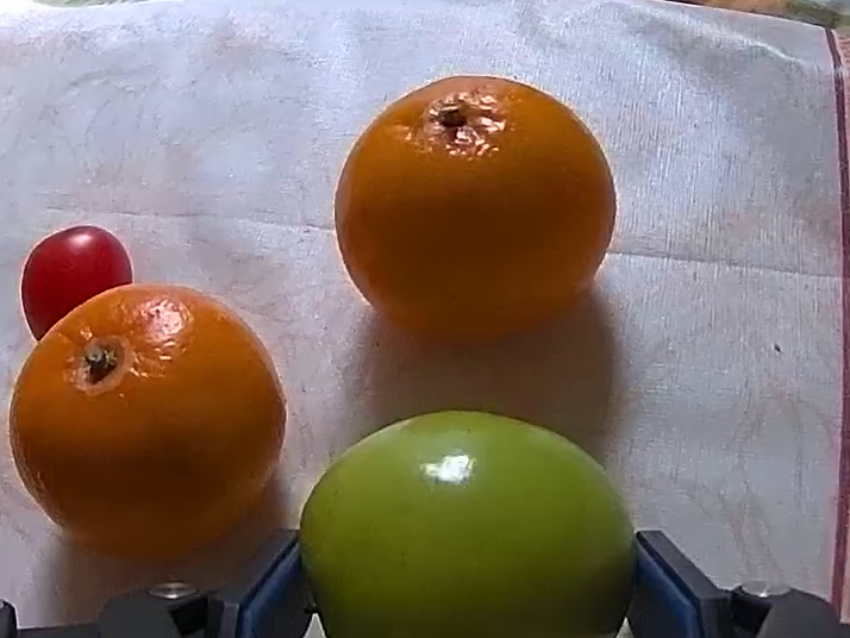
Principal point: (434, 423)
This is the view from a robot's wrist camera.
Identify the green apple and give its position relative to the camera as x, y, z in centimetres, using the axes x right, y down, z forward.
[0.1, 2.7, 11.5]
